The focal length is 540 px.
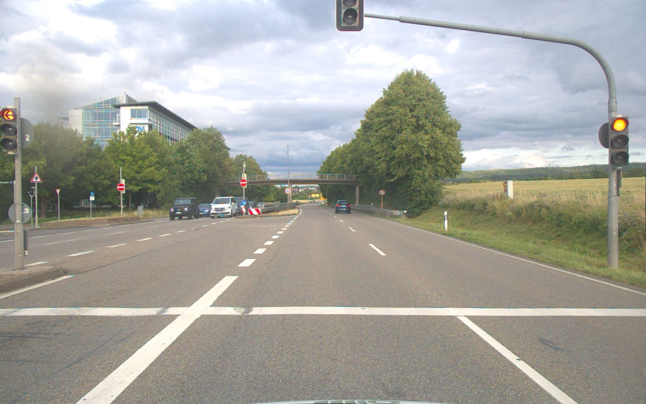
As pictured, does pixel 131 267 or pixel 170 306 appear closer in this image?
pixel 170 306

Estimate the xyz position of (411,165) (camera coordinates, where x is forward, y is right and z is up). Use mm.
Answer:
(49824, 7654, 2941)

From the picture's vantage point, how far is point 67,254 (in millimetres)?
16416

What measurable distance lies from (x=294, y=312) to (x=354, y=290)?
2.08 metres

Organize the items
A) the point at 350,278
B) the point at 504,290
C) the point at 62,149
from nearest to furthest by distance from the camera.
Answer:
the point at 504,290, the point at 350,278, the point at 62,149

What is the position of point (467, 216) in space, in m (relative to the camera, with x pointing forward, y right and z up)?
(36.38, 9.35, -1.17)

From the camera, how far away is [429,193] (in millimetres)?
49732

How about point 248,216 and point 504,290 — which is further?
point 248,216

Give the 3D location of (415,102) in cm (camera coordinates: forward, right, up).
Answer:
(5119, 816, 864)

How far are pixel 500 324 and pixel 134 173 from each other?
252 feet

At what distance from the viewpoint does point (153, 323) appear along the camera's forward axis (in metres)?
6.78

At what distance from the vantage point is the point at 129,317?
704 centimetres

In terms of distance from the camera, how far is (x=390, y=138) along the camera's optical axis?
50561mm

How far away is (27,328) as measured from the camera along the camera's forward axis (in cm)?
648

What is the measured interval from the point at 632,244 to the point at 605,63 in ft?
22.0

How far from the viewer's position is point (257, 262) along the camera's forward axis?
13436 millimetres

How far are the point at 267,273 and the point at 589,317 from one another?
641 centimetres

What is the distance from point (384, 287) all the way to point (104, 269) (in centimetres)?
637

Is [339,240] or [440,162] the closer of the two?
[339,240]

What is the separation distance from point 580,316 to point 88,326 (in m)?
6.32

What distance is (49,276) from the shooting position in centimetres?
1038

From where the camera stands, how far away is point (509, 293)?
29.5 ft

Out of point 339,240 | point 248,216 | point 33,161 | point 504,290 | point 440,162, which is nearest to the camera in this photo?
point 504,290
